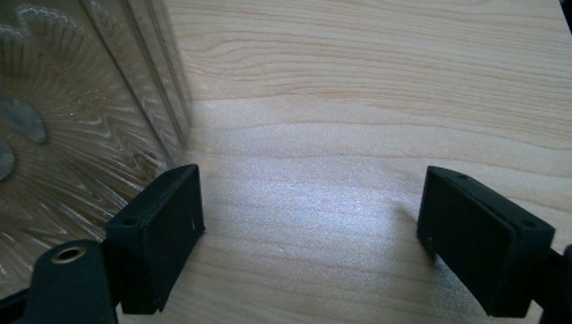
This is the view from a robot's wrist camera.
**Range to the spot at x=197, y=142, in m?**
It's about 0.121 meters away.

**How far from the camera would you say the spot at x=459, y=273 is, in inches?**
Around 2.9 inches.

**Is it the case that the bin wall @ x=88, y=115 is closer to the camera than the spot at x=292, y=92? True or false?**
True.

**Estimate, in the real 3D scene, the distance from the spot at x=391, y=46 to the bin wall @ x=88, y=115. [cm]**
The distance is about 13.9 centimeters.

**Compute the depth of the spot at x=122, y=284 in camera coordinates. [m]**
Maybe 0.060 meters.

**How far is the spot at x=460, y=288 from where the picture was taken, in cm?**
Somewhere near 9.5 centimeters.

